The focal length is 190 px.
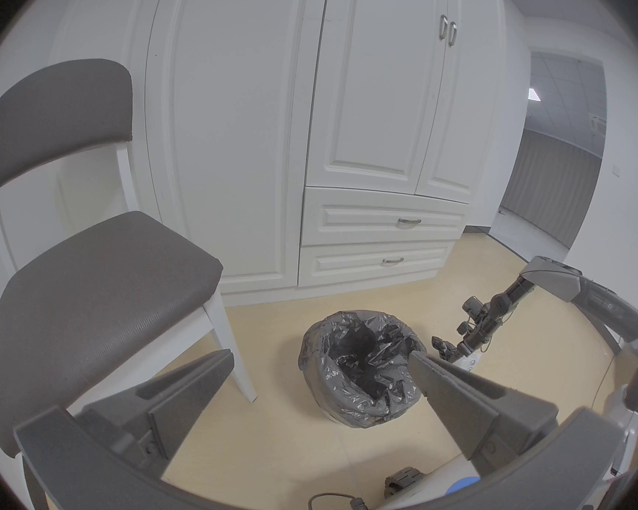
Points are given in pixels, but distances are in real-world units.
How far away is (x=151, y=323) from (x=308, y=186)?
0.469 m

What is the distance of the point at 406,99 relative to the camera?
0.430 meters

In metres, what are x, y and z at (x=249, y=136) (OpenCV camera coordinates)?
(-0.164, -0.281, 0.395)

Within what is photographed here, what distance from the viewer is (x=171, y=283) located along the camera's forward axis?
16.3 centimetres

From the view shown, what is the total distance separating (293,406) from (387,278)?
645 millimetres

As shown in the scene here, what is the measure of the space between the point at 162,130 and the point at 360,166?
0.523 metres

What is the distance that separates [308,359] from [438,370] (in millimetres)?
337

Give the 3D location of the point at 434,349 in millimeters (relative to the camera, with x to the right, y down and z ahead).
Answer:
(427, 347, 594)

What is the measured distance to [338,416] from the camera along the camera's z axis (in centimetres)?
27.1

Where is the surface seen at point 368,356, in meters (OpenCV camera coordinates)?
(0.116, 0.236, 0.405)

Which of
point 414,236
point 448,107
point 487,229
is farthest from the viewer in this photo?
point 487,229

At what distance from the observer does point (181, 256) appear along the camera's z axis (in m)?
0.203

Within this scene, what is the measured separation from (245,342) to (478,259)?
1.734 m

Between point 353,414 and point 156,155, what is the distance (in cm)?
67.4

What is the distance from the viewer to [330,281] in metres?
0.734

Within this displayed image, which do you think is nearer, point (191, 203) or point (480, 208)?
point (191, 203)

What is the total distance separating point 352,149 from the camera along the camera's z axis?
483mm

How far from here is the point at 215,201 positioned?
0.454m

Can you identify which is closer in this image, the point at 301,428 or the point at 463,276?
the point at 301,428

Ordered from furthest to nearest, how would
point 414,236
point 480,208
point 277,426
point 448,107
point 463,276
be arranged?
point 480,208 > point 463,276 > point 414,236 > point 448,107 > point 277,426

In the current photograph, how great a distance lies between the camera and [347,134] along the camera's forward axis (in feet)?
1.499

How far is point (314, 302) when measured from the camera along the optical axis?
2.484ft

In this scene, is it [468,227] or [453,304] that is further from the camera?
[468,227]
